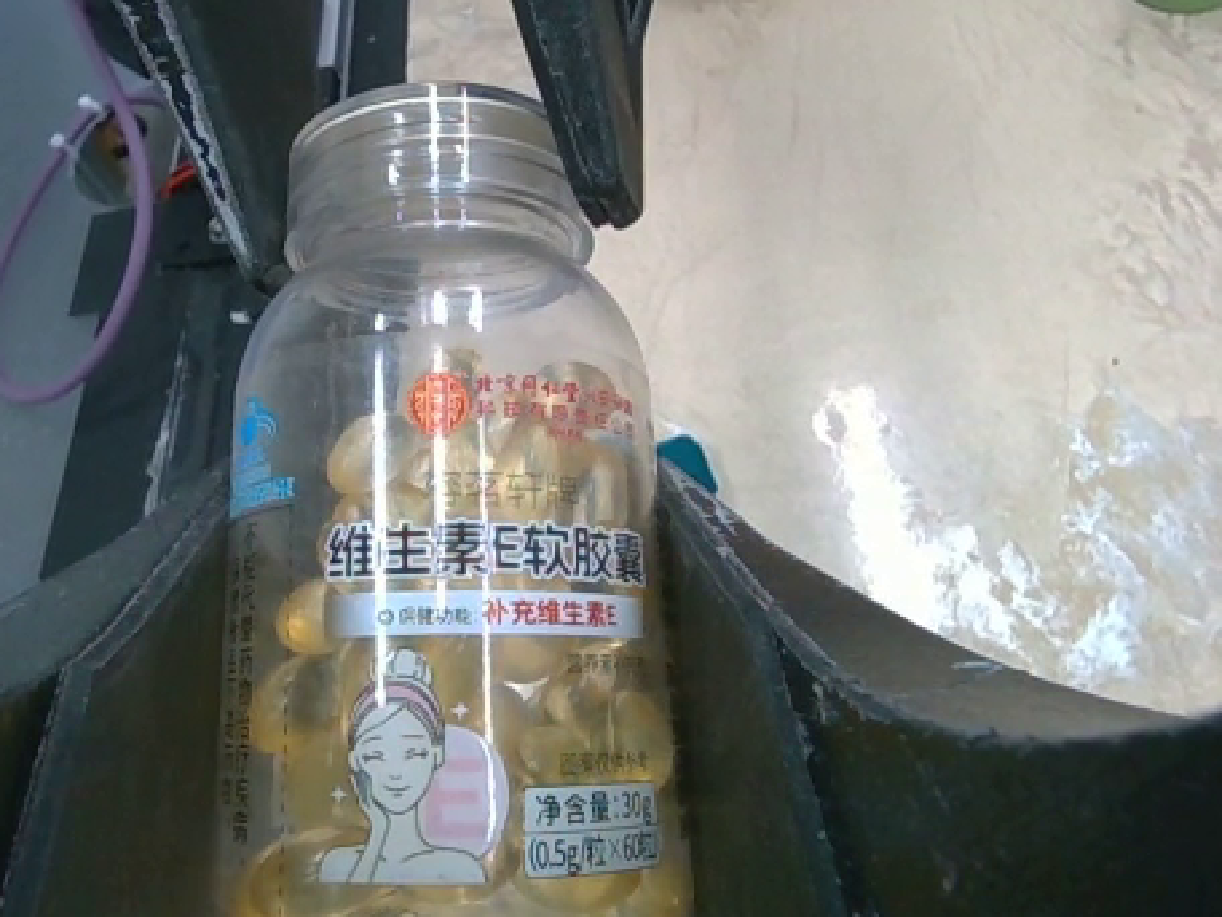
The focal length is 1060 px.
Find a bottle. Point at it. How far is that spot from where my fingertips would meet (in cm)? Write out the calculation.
Where the fingertips would meet: at (450, 481), depth ≈ 14.9 cm
Bottle: at (448, 795), depth ≈ 9.3 cm
Ahead = object depth - fingertip depth = 9.3 - 14.9 = -5.6 cm
Right of the fingertips ≈ 0.0 cm
Down from the fingertips ≈ 2.1 cm
Total distance = sqrt(ahead^2 + right^2 + down^2) = sqrt((-5.6)^2 + 0.0^2 + 2.1^2) = 6.0 cm
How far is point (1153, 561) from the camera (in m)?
0.34
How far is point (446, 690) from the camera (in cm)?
9.6
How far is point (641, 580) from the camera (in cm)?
11.0
